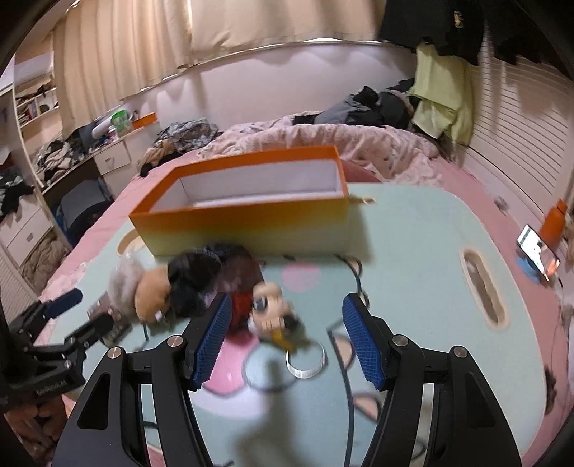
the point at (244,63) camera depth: 40.2 inches
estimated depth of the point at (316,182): 11.5 inches
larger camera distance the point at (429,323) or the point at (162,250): the point at (162,250)
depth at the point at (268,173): 11.7 inches
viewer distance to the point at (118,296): 6.9 inches
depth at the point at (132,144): 43.7 inches
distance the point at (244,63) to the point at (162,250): 54.9 inches
